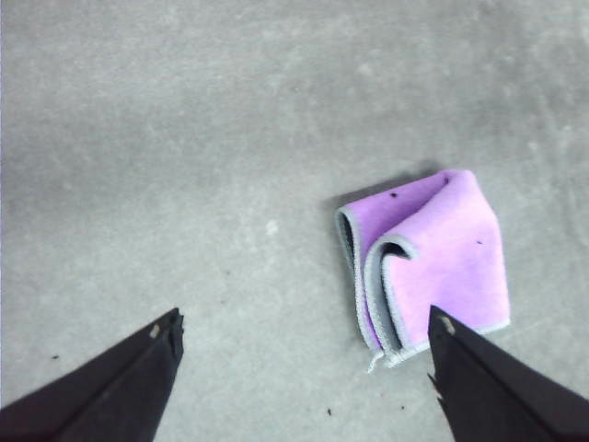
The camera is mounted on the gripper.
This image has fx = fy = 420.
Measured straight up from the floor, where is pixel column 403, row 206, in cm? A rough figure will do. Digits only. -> 2
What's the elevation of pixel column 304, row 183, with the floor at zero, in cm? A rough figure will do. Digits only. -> 0
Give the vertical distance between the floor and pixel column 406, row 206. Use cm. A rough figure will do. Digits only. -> 2
